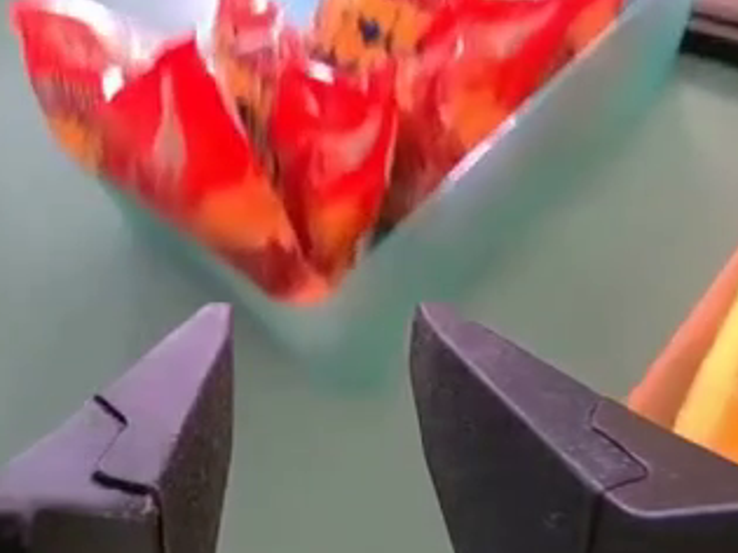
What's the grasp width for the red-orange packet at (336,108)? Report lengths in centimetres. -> 4.4
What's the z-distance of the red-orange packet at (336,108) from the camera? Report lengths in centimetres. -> 29.7
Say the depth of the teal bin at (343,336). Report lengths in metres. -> 0.283
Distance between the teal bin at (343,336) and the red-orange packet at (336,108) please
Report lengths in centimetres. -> 8.7
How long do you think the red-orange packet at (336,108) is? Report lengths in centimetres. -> 7.3
